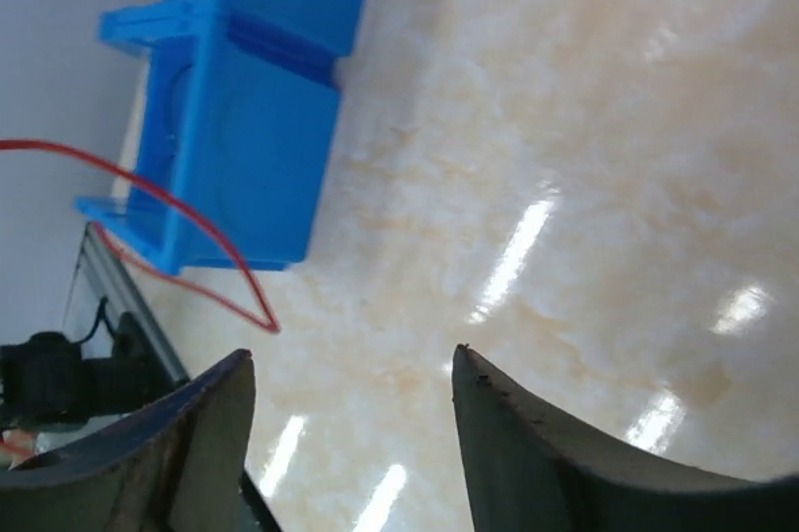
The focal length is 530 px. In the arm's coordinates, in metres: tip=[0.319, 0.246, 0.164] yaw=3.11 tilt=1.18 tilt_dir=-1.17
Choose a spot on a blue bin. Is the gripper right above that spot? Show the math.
Blue bin: pixel (247, 38)
Going straight down, the gripper lands at: (572, 359)
Offset right in the image ≈ -0.157 m
Offset up in the image ≈ 0.194 m
Image right, in the arm's axes = (cos(yaw), sin(yaw)) = (cos(3.11), sin(3.11)) = (-1.000, 0.032)
Image up, in the arm's axes = (-sin(yaw), cos(yaw)) = (-0.032, -1.000)
Move = offset right · image right + offset up · image up = -0.157 · (-1.000, 0.032) + 0.194 · (-0.032, -1.000) = (0.151, -0.199) m
New position = tip + move = (0.319, 0.246) + (0.151, -0.199) = (0.470, 0.047) m
Distance to move = √(0.151² + (-0.199)²) = 0.250 m
Lined up (within 0.02 m)? 0.250 ≥ 0.02, so no
